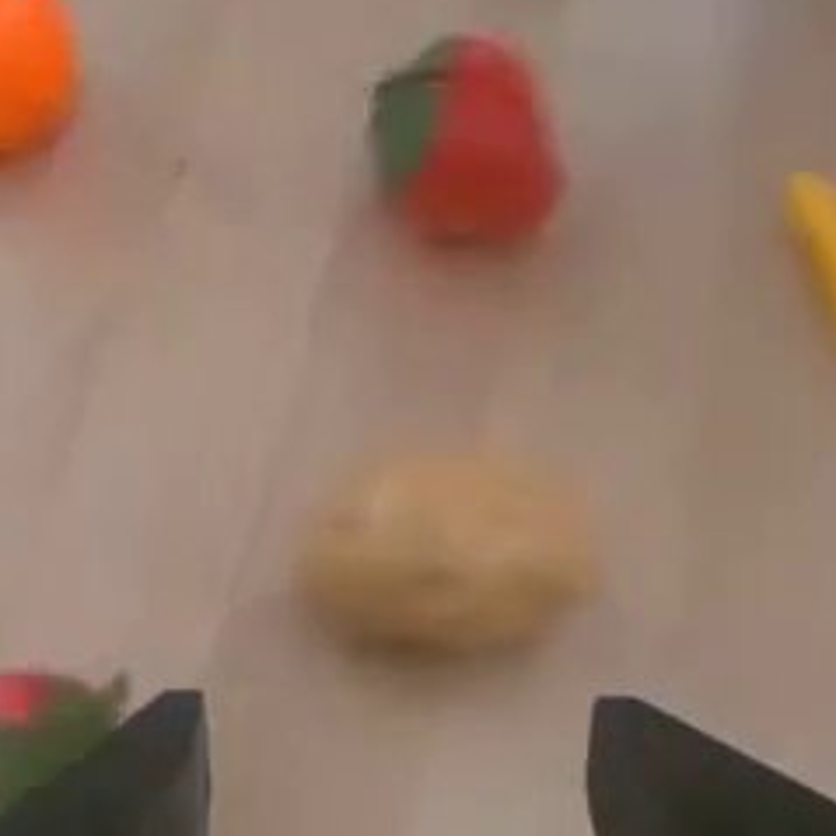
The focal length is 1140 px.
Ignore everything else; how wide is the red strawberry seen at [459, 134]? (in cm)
4.0 cm
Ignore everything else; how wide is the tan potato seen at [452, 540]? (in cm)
3.9 cm
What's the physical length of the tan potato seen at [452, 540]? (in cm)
5.6 cm
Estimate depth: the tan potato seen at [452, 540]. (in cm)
21.6 cm
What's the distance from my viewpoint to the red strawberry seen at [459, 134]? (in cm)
26.1 cm
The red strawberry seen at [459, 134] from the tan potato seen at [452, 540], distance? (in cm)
10.5 cm
